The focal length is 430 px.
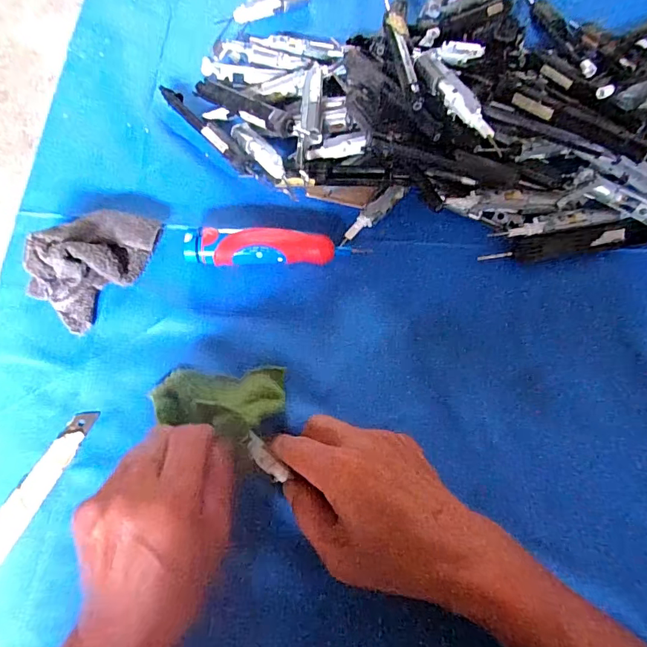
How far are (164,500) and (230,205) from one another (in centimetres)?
27.7

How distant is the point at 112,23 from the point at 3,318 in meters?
0.378

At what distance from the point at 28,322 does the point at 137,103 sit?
0.849ft

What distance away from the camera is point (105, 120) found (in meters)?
0.454

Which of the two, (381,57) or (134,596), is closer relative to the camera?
(134,596)

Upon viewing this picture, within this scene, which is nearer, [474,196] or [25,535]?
[25,535]

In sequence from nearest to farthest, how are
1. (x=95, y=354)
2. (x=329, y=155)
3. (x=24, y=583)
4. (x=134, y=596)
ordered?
(x=134, y=596) < (x=24, y=583) < (x=95, y=354) < (x=329, y=155)

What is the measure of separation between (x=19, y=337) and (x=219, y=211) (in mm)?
203

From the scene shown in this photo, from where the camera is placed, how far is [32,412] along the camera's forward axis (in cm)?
34.1

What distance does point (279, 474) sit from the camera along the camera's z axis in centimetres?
30.8

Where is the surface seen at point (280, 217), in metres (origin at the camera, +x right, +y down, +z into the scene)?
(-0.042, -0.103, 0.420)

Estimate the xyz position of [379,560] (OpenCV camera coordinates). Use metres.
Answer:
(0.031, 0.131, 0.239)

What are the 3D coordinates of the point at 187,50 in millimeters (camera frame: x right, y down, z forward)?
(-156, -314, 498)

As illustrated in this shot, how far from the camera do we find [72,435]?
33.6 cm

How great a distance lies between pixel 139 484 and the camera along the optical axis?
247 millimetres

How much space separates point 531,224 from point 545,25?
0.854 feet

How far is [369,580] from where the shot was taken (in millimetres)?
239

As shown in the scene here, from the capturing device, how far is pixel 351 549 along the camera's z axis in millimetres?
243

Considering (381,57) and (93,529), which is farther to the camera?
(381,57)

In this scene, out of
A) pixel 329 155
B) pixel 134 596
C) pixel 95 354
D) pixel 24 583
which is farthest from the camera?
pixel 329 155

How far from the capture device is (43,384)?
1.151 feet

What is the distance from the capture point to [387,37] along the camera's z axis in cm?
41.6
